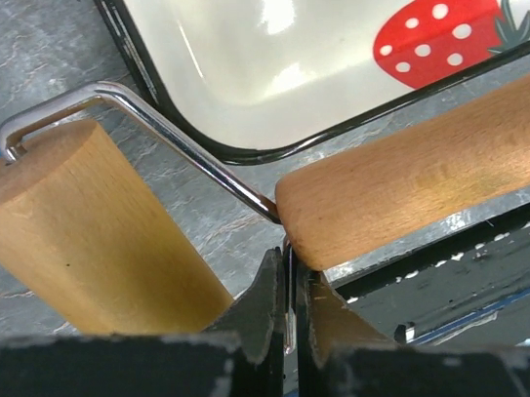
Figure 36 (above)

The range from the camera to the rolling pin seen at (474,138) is 9.8 centimetres.
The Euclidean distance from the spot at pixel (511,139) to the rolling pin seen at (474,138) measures 0.8 centimetres.
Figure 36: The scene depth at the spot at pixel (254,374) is 4.2 centimetres.
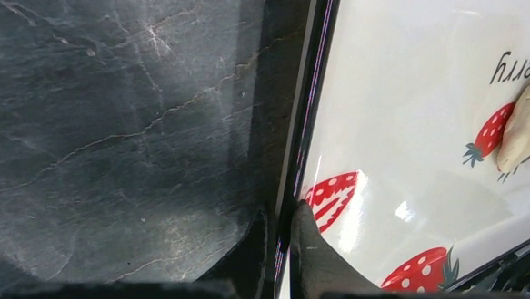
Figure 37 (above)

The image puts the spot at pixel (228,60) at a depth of 11.2 centimetres.
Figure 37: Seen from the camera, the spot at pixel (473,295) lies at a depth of 3.2 centimetres.
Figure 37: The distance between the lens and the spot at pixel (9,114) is 9.1 centimetres.
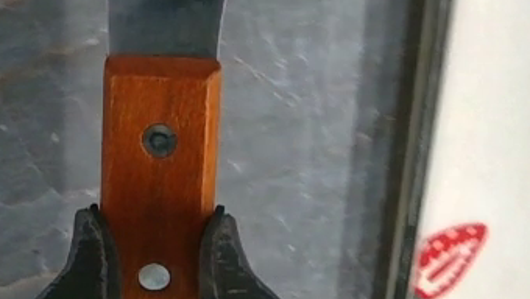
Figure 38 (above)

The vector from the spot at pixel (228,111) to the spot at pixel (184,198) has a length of 8.0 centimetres.
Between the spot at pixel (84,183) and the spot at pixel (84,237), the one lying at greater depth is the spot at pixel (84,183).
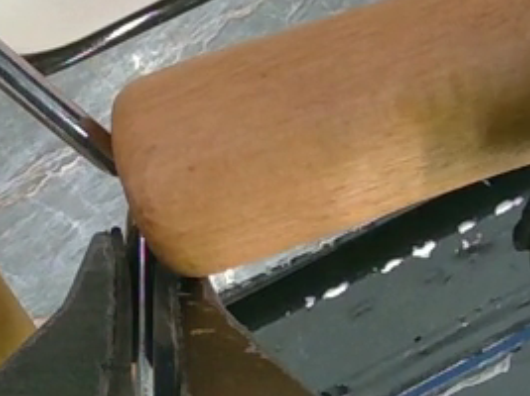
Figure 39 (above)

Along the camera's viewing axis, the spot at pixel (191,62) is 11.1 centimetres out.
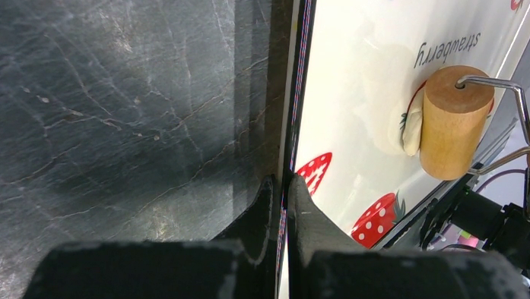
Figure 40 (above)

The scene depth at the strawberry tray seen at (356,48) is 15.2 centimetres.
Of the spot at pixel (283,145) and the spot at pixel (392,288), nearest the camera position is the spot at pixel (392,288).
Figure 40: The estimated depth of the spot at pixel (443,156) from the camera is 22.7 centimetres.
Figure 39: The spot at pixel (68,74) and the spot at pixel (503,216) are 16.3 centimetres apart.
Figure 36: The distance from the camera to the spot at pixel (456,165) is 9.8 centimetres.
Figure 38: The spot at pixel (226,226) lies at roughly 13.5 centimetres from the camera.
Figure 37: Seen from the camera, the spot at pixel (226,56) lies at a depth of 11.1 centimetres.
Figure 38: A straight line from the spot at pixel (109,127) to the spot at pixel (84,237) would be 2.2 centimetres long.
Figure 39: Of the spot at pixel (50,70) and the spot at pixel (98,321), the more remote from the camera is the spot at pixel (50,70).
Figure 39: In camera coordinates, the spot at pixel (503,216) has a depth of 30.0 centimetres.
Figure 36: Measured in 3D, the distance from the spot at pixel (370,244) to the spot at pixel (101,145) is 7.1 centimetres.
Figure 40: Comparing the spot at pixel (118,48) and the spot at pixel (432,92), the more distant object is the spot at pixel (432,92).
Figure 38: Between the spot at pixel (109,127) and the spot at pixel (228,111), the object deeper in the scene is the spot at pixel (228,111).
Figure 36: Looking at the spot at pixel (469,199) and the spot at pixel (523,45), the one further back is the spot at pixel (523,45).
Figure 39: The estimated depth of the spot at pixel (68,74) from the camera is 20.3 centimetres.
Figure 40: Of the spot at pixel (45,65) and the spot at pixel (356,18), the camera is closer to the spot at pixel (45,65).
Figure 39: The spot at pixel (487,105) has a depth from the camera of 10.4 centimetres.
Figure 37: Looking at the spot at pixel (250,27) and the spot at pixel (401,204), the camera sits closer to the spot at pixel (250,27).
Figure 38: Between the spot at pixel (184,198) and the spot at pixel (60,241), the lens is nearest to the spot at pixel (184,198).
